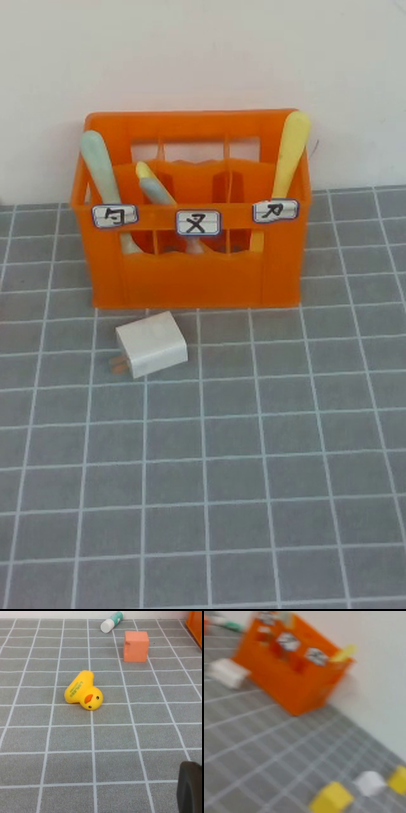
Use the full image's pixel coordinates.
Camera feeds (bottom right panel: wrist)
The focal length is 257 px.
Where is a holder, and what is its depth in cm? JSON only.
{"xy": [293, 671], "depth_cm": 47.9}
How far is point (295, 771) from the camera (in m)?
0.358
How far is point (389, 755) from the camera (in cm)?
55.0
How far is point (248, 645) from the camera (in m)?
0.502
